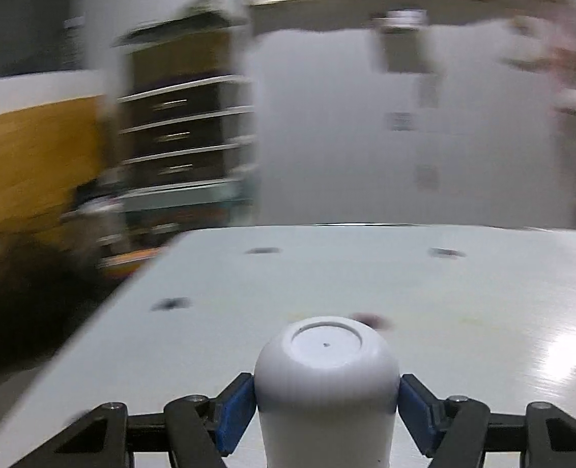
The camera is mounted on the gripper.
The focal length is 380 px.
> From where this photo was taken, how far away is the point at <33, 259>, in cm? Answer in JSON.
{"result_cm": 68.9}
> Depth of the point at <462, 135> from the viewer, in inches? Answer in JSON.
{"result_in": 41.1}
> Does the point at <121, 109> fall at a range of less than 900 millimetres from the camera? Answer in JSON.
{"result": false}
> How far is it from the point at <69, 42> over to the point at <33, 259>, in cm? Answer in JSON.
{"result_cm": 88.1}
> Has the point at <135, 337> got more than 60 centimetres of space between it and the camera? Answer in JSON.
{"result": false}
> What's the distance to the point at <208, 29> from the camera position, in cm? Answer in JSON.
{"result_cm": 91.7}
